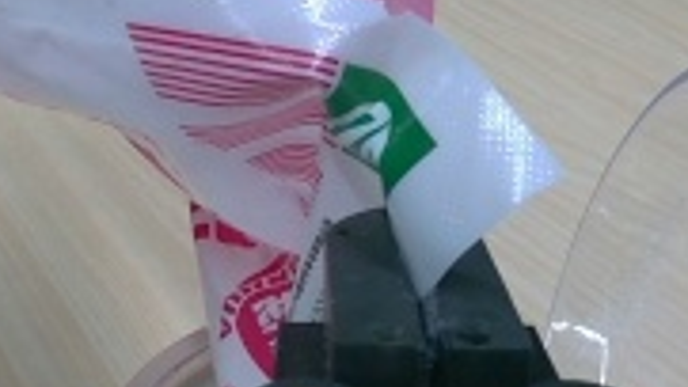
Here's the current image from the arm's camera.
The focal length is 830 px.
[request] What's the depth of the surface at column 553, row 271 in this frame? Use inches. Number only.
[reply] 13.0
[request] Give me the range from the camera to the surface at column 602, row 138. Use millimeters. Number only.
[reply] 395
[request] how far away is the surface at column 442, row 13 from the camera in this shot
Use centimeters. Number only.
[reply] 48.3
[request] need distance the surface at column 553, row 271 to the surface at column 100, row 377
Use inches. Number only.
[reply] 7.0
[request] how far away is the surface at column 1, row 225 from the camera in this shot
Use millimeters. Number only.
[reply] 342
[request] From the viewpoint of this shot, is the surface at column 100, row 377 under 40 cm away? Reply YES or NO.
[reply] YES.
